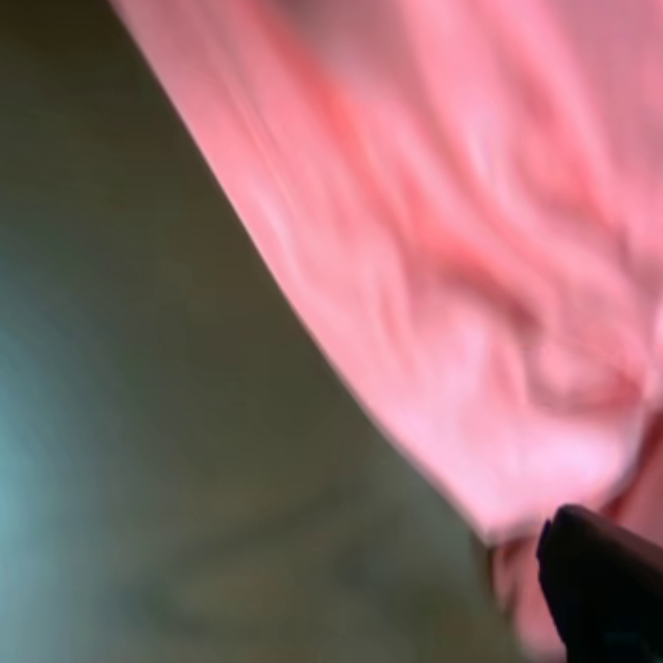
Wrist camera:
Determine if the pink cloth seen at <532, 160> is positioned left of the end effector. (Y/N)

N

How far forward along the approach axis does the pink cloth seen at <532, 160> sit relative to the gripper's fingertips?

approx. 16.6 cm

on the wrist cam picture how far up or down is the pink cloth seen at <532, 160> from where the fingers aim

2.5 cm up

